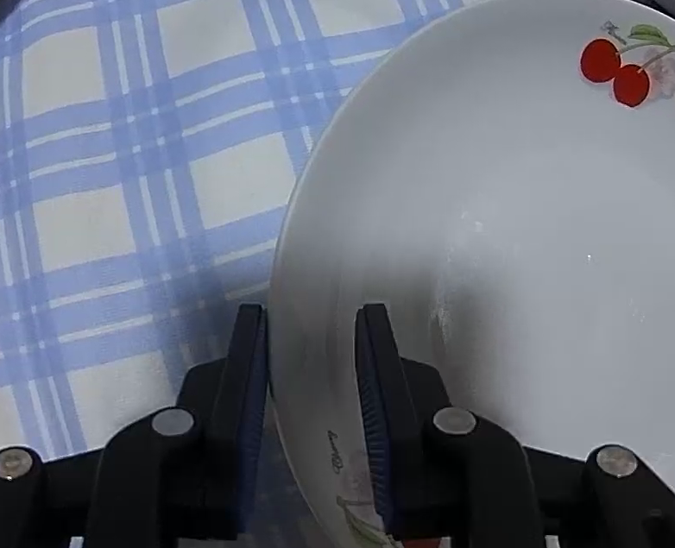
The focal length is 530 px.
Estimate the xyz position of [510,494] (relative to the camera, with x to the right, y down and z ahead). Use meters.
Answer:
(0.024, 0.032, 0.068)

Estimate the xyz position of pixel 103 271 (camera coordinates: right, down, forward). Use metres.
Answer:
(-0.066, 0.001, 0.142)

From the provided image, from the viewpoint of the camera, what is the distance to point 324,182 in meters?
0.124

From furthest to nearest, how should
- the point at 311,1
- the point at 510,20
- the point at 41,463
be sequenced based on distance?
the point at 311,1, the point at 510,20, the point at 41,463

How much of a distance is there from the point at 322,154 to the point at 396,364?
0.051 metres

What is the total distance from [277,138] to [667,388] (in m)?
0.148

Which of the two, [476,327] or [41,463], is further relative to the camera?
[476,327]

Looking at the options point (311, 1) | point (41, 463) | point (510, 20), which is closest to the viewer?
point (41, 463)

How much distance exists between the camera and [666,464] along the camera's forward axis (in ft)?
0.465

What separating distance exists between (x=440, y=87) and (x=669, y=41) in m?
0.085

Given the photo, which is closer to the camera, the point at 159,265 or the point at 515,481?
the point at 515,481

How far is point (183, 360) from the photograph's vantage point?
0.463ft

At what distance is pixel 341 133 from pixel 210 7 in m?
0.075

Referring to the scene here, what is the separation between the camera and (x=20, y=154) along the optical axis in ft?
0.471

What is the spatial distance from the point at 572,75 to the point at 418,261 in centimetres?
7.6

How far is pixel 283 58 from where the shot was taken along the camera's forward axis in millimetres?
154

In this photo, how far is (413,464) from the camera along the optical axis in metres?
0.080

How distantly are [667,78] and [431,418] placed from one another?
5.51 inches

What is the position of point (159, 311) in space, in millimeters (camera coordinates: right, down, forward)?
(-49, 11, 142)

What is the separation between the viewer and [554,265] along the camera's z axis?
15.0 cm

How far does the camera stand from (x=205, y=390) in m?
0.093

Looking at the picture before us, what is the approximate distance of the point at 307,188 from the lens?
0.396ft
